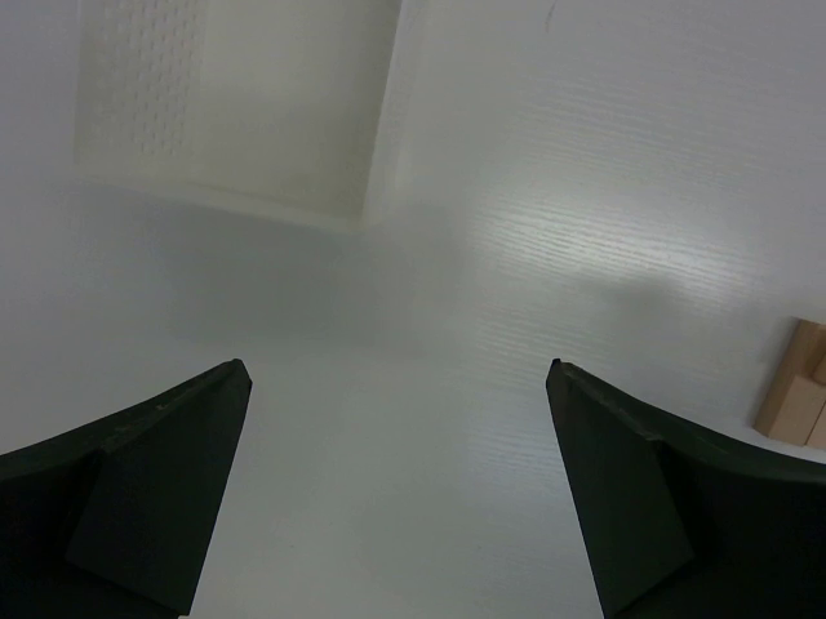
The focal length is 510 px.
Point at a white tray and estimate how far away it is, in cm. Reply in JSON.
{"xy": [245, 106], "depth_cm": 28.4}
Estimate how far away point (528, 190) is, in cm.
29.2
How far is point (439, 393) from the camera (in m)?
0.319
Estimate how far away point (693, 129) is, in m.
0.283
